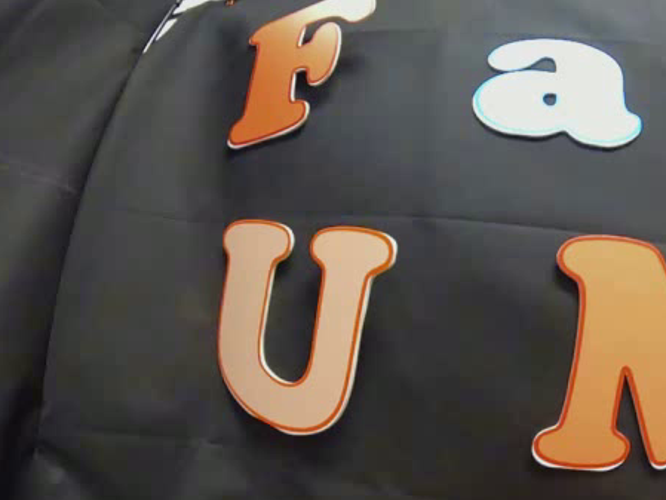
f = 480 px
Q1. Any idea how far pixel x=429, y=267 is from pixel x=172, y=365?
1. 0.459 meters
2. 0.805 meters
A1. 1.

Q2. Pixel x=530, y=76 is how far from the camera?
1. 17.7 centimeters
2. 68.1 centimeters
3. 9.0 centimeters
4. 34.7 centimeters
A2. 2.

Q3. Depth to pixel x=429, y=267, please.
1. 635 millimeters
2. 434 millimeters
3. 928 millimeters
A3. 1.

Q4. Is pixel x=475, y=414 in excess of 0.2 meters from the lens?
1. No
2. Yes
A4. 2.

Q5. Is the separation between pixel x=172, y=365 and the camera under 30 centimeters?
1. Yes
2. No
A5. 2.

